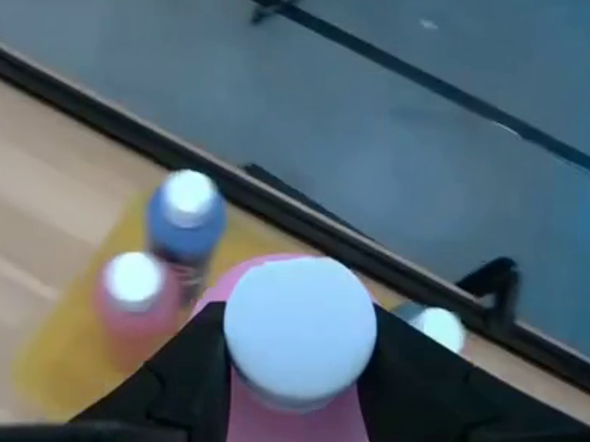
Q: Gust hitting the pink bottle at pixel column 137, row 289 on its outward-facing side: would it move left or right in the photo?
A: Right.
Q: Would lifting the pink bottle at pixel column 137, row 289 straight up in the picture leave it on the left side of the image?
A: Yes.
